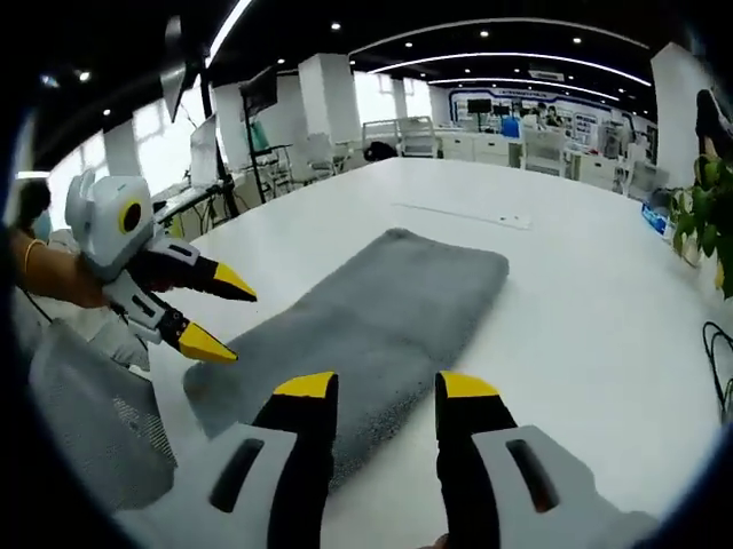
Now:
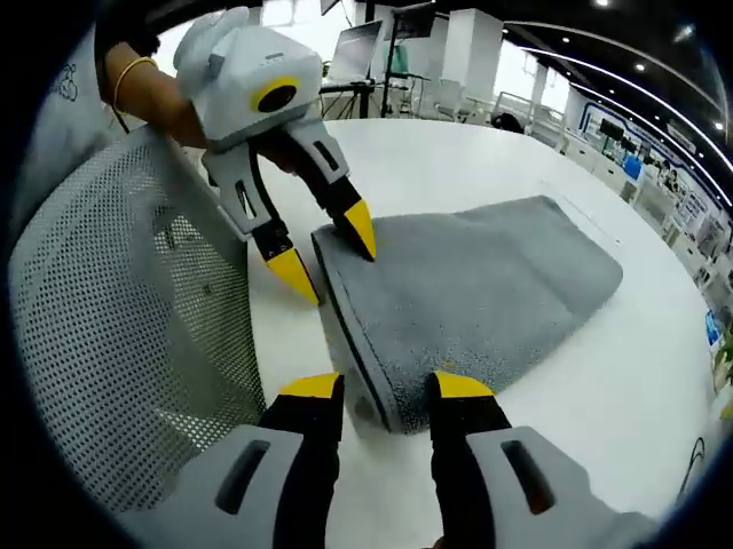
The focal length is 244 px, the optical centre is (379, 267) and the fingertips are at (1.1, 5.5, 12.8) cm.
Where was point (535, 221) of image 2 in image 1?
[381, 265]
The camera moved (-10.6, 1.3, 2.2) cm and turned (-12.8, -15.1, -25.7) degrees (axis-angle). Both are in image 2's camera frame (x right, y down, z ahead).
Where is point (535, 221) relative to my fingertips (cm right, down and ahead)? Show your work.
Match in image 1: (381, 265)
Lens distortion: too large to triangulate
Depth ≈ 26.5 cm
Right of the camera ≈ 20.2 cm
Down from the camera ≈ -6.0 cm
Offset = (right, down, depth) - fingertips = (20.2, -6.0, 26.5) - (1.1, 5.5, 12.8) = (19.1, -11.5, 13.7) cm
Between the fingers? no
